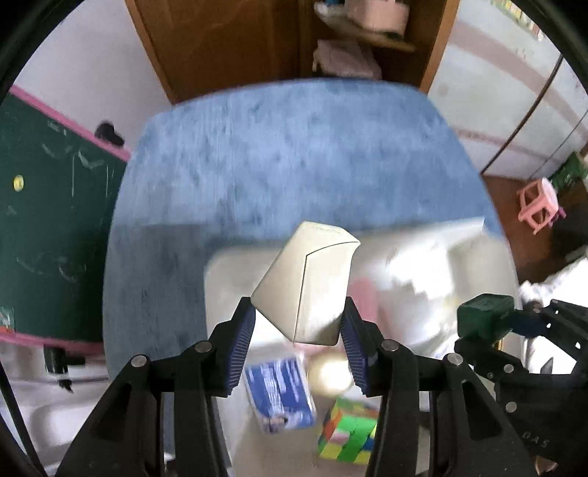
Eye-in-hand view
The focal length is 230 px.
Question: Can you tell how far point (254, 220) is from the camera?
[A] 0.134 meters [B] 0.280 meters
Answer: B

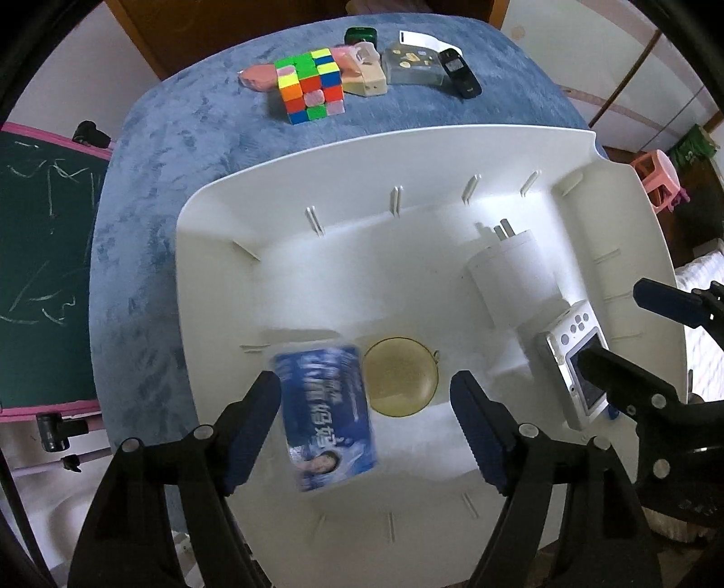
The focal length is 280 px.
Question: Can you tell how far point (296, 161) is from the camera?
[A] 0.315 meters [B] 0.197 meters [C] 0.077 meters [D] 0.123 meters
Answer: D

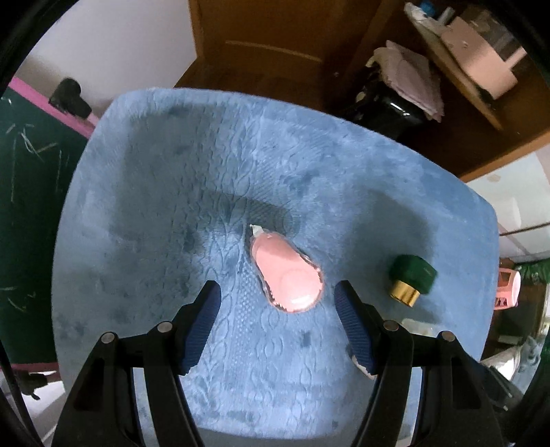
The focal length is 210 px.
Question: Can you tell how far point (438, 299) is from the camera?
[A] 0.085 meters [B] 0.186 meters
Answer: B

